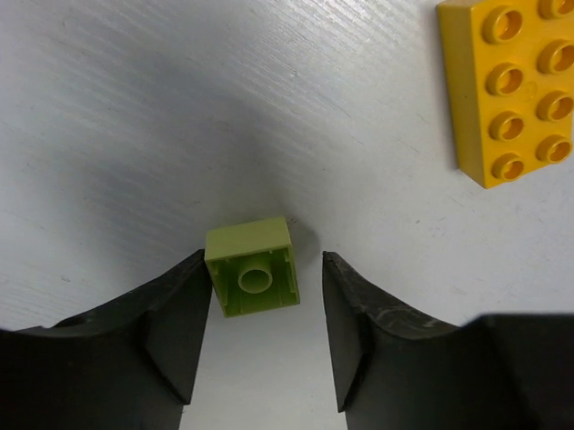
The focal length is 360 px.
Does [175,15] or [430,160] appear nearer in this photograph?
[175,15]

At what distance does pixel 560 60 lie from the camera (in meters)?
0.11

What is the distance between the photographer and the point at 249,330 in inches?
7.14

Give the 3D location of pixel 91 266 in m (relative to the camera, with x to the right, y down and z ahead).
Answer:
(-0.083, 0.022, 0.148)

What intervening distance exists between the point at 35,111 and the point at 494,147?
15.4 centimetres

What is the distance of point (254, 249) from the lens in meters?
0.13

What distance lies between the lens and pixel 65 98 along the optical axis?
0.371 ft

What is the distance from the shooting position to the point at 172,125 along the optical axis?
122mm

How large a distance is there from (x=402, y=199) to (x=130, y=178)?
0.358 feet

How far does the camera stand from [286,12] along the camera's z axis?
11.0cm

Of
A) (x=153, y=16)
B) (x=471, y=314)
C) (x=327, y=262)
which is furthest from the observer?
(x=471, y=314)

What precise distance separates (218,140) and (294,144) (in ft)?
0.09

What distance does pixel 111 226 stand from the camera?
140 mm

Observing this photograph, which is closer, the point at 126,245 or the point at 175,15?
the point at 175,15

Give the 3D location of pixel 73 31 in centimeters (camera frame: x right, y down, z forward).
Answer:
(-6.3, -5.5, 10.4)

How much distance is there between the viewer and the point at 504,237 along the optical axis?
17.2cm

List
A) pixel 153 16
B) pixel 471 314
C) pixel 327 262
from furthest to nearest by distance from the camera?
pixel 471 314
pixel 327 262
pixel 153 16

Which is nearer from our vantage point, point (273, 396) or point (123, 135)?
point (123, 135)

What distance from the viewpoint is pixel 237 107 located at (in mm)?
123

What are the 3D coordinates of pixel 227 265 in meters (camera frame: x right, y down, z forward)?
(-0.023, 0.020, 0.141)

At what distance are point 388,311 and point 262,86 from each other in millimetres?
82

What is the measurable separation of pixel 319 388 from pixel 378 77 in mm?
180
